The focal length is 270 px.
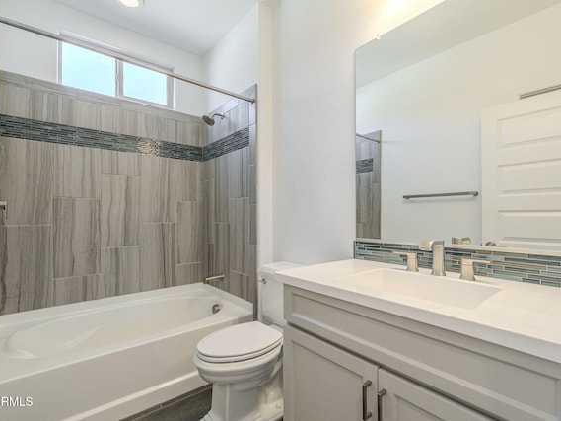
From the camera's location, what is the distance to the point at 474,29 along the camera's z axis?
111 cm

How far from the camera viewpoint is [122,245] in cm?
231

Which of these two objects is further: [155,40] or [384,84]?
[155,40]

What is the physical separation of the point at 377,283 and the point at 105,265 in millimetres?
2123

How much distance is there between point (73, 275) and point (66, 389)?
99cm

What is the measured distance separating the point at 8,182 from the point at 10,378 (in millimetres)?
1310

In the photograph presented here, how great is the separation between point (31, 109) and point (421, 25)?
2.53m

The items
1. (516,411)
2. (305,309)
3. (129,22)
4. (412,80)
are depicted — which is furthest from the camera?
(129,22)

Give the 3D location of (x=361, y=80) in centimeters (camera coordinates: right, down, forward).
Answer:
(44, -71, 149)

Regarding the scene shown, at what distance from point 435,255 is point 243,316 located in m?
1.43

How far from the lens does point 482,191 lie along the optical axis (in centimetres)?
111

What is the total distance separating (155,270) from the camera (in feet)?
8.08

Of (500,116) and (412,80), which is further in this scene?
(412,80)

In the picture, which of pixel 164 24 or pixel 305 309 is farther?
pixel 164 24

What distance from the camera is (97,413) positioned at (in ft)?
4.63

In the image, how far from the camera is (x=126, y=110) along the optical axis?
92.0 inches

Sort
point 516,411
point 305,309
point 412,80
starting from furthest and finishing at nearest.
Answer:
point 412,80 > point 305,309 > point 516,411

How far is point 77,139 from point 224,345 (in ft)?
6.36

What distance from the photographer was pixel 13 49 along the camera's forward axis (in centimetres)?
194

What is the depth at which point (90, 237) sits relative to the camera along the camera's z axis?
2165 millimetres

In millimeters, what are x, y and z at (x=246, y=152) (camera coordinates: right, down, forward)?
(-270, -467, 2194)

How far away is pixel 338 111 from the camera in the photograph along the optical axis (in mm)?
1611

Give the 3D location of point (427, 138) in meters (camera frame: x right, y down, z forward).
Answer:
(0.68, -0.34, 1.29)
